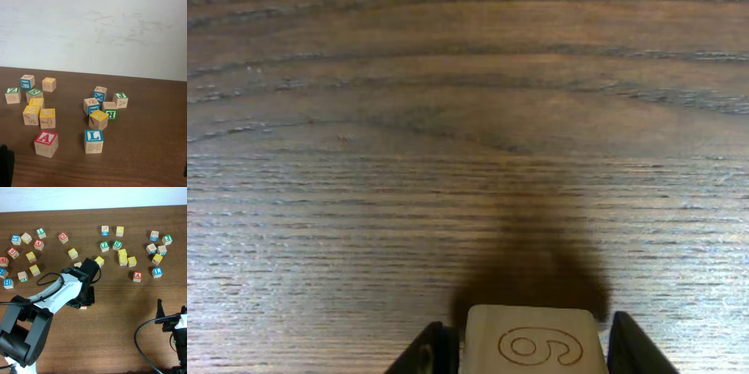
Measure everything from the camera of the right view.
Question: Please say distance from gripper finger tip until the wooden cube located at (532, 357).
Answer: Around 15 mm

